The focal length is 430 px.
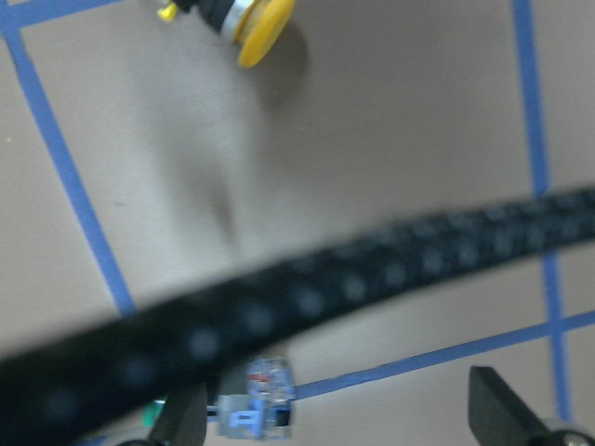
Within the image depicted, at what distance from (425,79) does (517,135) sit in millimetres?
60

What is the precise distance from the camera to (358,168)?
0.755 feet

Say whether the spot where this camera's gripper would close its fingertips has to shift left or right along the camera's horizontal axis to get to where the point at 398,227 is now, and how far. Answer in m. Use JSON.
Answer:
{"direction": "right", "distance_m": 0.043}

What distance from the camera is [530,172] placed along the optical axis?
0.776 feet

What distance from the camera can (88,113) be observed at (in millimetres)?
213

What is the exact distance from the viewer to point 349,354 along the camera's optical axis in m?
0.264

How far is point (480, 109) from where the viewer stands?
8.86 inches

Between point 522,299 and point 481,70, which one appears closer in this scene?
point 481,70

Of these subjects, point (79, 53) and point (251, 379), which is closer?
point (79, 53)

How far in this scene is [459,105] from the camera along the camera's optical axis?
8.81 inches

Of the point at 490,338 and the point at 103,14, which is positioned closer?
the point at 103,14

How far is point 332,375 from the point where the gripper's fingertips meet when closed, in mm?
113

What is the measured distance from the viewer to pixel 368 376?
0.269 m

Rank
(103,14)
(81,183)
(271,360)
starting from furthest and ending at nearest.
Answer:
(271,360), (81,183), (103,14)

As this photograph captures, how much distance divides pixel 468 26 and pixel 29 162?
230mm

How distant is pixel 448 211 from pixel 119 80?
0.184 metres

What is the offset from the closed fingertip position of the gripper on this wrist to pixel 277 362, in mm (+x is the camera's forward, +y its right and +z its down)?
(90, -26, 23)

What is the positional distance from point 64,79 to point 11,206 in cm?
7.2

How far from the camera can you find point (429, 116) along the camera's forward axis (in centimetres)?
22.5

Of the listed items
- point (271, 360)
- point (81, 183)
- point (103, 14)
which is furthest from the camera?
point (271, 360)

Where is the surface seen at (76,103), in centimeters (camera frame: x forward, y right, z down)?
(21.1, -11.0, -6.0)

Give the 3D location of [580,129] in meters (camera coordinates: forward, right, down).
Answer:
(0.231, 0.151, -0.051)

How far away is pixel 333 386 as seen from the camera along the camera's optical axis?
0.885 feet

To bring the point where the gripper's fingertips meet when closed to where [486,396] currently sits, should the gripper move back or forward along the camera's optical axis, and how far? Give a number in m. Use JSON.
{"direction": "back", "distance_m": 0.032}

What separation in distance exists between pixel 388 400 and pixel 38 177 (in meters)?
0.240

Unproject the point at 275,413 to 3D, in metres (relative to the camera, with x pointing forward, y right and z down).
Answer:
(0.223, -0.013, 0.098)

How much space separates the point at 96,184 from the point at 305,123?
0.370ft
